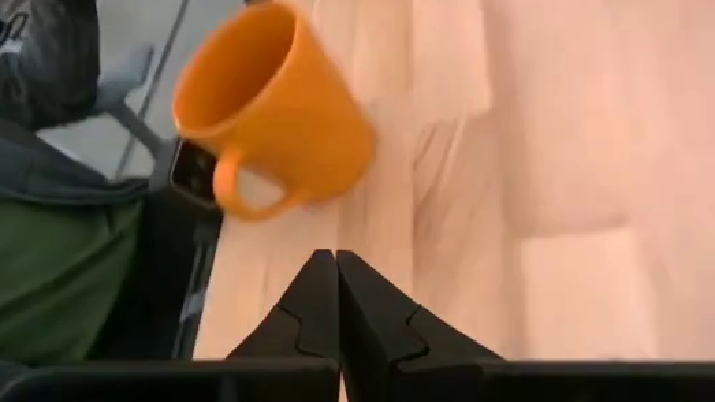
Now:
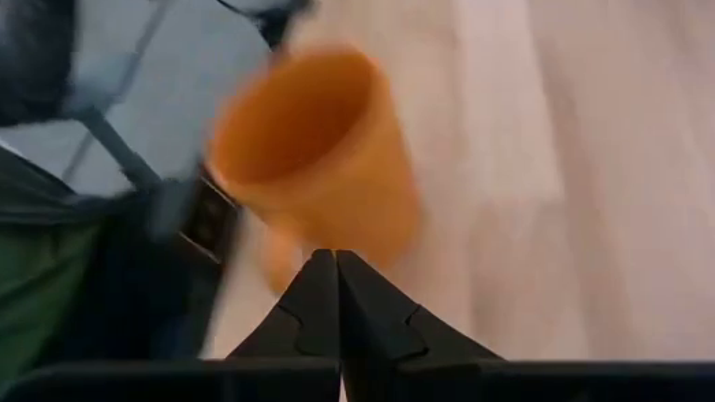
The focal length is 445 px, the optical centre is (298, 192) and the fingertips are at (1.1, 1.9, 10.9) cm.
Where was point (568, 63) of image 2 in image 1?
out of view
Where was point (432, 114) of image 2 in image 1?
[389, 52]
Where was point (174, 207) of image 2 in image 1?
[166, 162]
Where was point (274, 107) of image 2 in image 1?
[224, 60]
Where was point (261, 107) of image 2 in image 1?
[213, 62]
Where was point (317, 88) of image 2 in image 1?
[257, 37]
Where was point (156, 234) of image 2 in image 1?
[153, 186]
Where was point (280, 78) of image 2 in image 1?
[225, 34]
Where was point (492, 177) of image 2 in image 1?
[433, 98]
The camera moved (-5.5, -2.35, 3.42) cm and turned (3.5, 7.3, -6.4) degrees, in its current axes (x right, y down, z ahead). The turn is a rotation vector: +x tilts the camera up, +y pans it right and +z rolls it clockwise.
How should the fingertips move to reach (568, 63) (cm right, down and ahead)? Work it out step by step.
Match in image 1: out of view, so can't triangulate
Depth by eye ≈ 25.9 cm
Right of the camera ≈ 15.9 cm
Down from the camera ≈ -7.6 cm
From the fingertips = (right, down, depth) − fingertips = (15.9, -7.6, 25.9) − (1.1, 1.9, 10.9) = (14.8, -9.5, 15.0) cm
Between the fingers? no
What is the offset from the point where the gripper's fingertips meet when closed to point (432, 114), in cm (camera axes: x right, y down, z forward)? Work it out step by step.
Match in image 1: (389, 52)
Lens distortion: small
With the camera's turn undone = (389, 52) rotated by (-3.5, -7.3, 6.4) degrees = (343, 91)
Shift in x = 343 − 432 = -89 px
Pixels from centre = 343 − 298 = 45 px
Depth = (focal length × move right − pixels from centre × move ahead) / shift = (445 × (-5.5) − 45 × 3.42) / (-89) = (-2447.5 − 153.9) / (-89) = -2601.4 / (-89) = 29.2 cm
Right of the camera = (x − centre x) × depth / focal length = (432 − 298) × 29.2 / 445 = 8.8 cm
Down from the camera = (y − centre y) × depth / focal length = (114 − 192) × 29.2 / 445 = -5.1 cm
From the fingertips = (right, down, depth) − fingertips = (8.8, -5.1, 29.2) − (1.1, 1.9, 10.9) = (7.7, -7.0, 18.3) cm
Between the fingers? no
